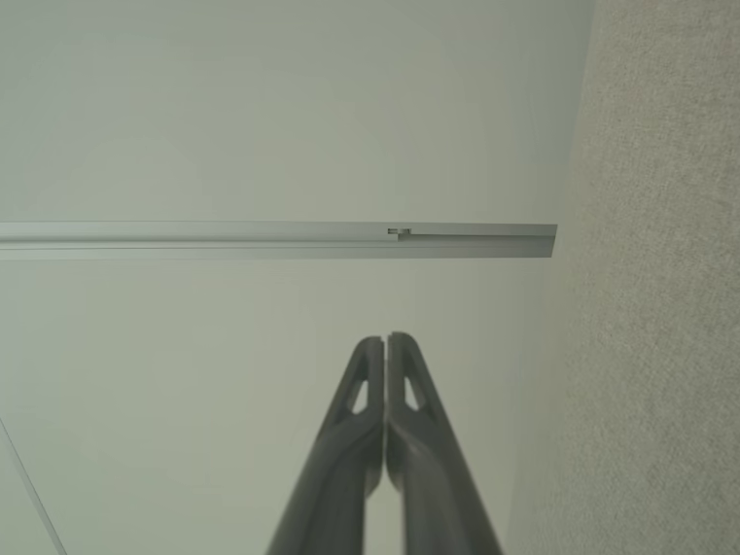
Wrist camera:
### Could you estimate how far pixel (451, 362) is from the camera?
82.2 centimeters

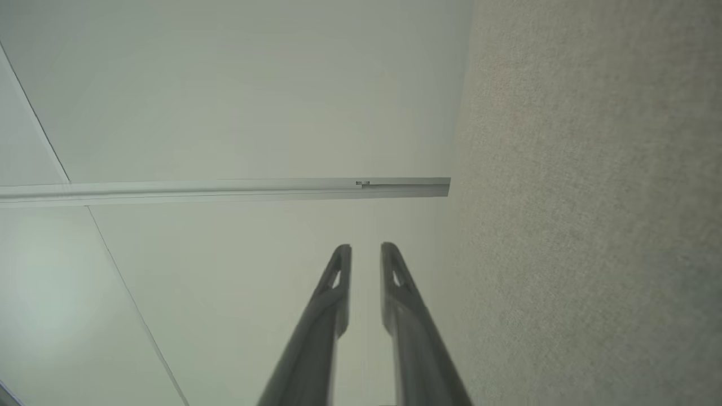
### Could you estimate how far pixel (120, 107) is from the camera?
63.9 centimeters

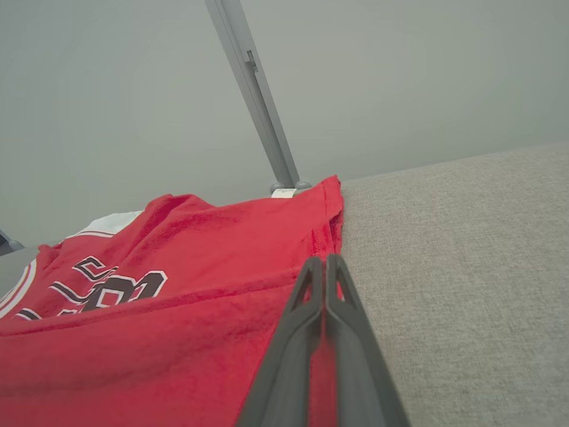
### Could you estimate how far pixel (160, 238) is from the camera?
29.3 centimeters

